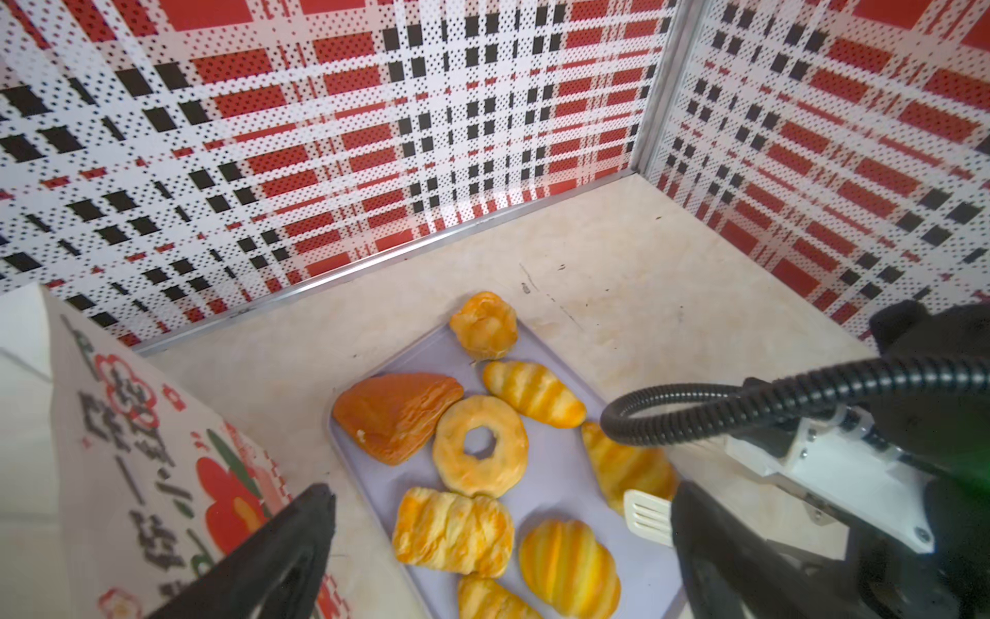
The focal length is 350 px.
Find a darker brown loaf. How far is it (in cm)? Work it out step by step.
Pixel: (397, 416)
Edge pixels: (370, 377), (431, 436)
Apparent size = sqrt((431 - 370)**2 + (436 - 377)**2) = 85 px
True size ~ 9.5 cm
Distance = focal length * true size / apparent size = 350 * 9.5 / 85 = 39.1 cm
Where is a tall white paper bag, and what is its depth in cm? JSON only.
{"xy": [134, 428], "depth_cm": 19.0}
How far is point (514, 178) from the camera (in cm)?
67.2
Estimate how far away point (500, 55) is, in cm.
50.1
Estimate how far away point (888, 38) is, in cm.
42.0
